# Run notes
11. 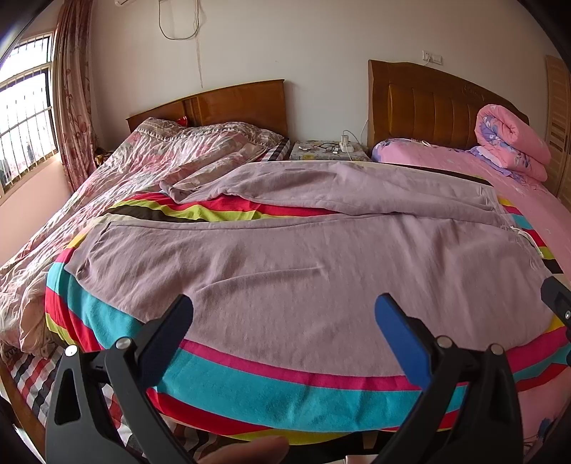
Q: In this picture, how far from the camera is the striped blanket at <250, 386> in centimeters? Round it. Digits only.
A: 17
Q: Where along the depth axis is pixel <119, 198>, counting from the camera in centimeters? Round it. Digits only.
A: 84
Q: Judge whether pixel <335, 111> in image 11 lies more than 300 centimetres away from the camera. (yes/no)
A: no
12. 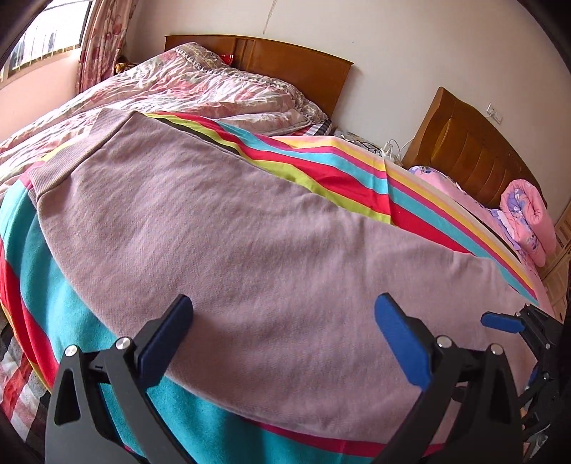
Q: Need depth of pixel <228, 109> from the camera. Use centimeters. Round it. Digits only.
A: 75
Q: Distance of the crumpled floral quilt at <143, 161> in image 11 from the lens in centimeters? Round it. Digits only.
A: 125
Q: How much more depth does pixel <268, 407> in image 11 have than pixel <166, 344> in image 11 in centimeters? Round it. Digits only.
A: 7
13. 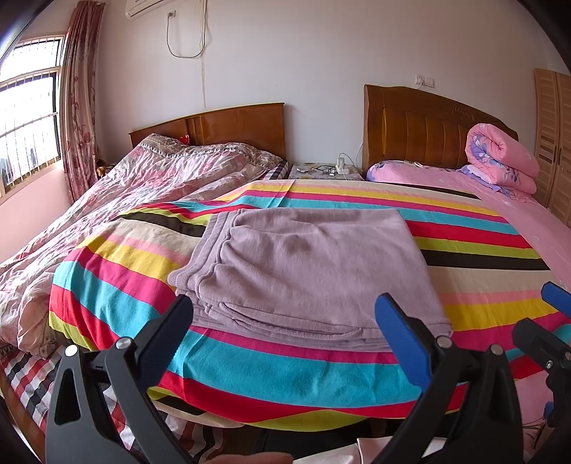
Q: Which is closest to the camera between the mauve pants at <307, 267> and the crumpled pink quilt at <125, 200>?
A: mauve pants
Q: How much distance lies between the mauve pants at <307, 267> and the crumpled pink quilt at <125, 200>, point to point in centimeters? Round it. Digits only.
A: 128
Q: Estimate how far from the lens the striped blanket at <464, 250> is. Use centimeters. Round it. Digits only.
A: 34
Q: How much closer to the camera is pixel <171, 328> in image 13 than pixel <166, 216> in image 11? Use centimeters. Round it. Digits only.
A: 31
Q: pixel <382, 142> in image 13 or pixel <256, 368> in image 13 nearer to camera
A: pixel <256, 368> in image 13
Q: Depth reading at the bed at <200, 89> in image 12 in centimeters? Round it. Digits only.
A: 99
